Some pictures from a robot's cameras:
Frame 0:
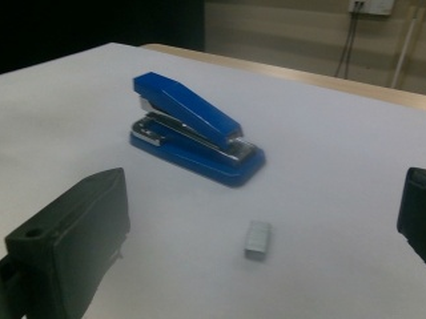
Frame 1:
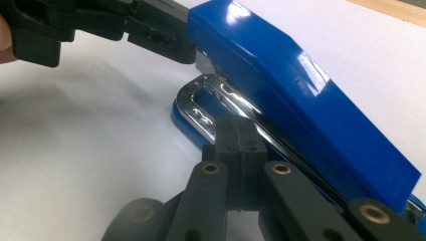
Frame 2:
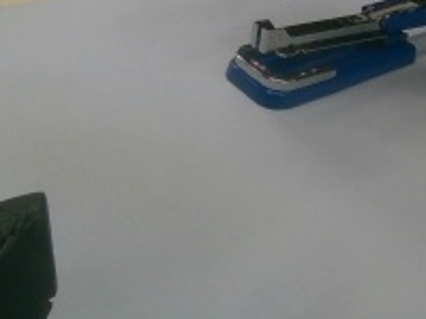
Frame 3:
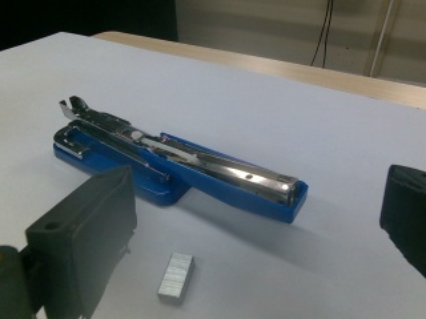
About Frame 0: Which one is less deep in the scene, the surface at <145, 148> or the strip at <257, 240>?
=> the strip at <257, 240>
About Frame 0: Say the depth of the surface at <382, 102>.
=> The camera is 32.9 cm from the surface at <382, 102>.
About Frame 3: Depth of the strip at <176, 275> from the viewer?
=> The camera is 15.6 cm from the strip at <176, 275>.
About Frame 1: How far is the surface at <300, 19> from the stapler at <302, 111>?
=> Somewhere around 16.7 cm.
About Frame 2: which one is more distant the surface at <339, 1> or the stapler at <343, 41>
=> My answer is the surface at <339, 1>.
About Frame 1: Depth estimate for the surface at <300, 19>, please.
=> Looks like 20.8 cm.
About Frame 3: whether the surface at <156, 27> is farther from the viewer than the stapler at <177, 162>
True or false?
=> true
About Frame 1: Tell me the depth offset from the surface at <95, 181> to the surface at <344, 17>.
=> About 9.7 cm further away.
